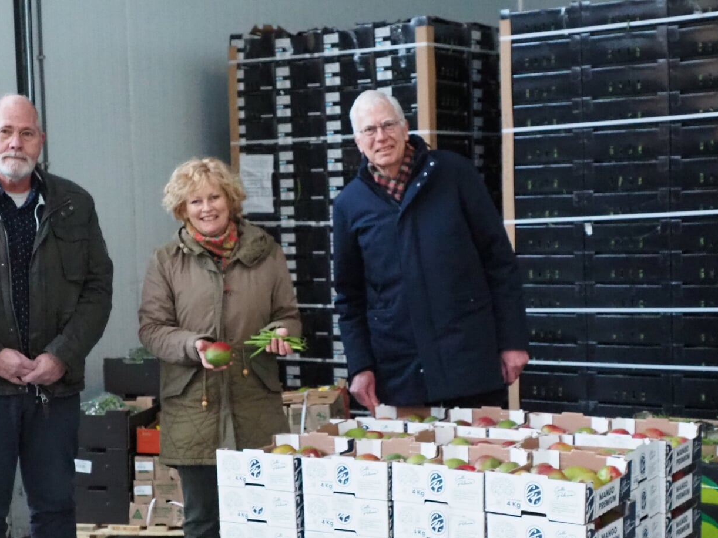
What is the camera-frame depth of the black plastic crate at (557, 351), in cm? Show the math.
Edge pixels: (529, 351), (586, 352)
True size across the view ~ 32.4 cm
Size in pixels = sqrt((586 - 529)**2 + (352 - 351)**2) = 57 px
Focal length ~ 1230 px
Distance = focal length * true size / size in pixels = 1230 * 32.4 / 57 = 699.2 cm
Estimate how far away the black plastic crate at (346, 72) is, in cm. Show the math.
Edge pixels: (324, 71), (375, 71)
True size across the view ~ 31.4 cm
Size in pixels = 375 - 324 = 51 px
Distance = focal length * true size / size in pixels = 1230 * 31.4 / 51 = 757.3 cm
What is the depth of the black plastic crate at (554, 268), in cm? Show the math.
Edge pixels: (519, 269), (584, 268)
True size across the view ~ 36.7 cm
Size in pixels = sqrt((584 - 519)**2 + (269 - 268)**2) = 65 px
Distance = focal length * true size / size in pixels = 1230 * 36.7 / 65 = 694.5 cm
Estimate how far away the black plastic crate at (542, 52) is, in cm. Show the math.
Edge pixels: (511, 61), (580, 51)
True size across the view ~ 38.9 cm
Size in pixels = sqrt((580 - 511)**2 + (61 - 51)**2) = 70 px
Distance = focal length * true size / size in pixels = 1230 * 38.9 / 70 = 683.5 cm
